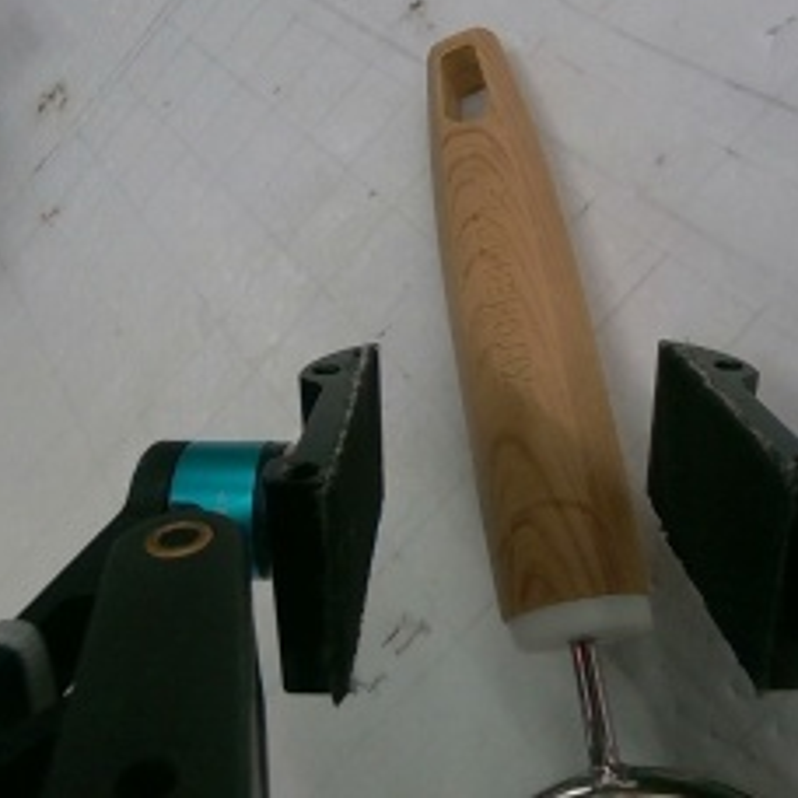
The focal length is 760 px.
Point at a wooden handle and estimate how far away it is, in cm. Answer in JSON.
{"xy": [547, 456], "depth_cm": 11.0}
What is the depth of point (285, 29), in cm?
21.0
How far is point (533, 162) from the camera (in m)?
0.139
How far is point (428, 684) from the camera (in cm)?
12.6
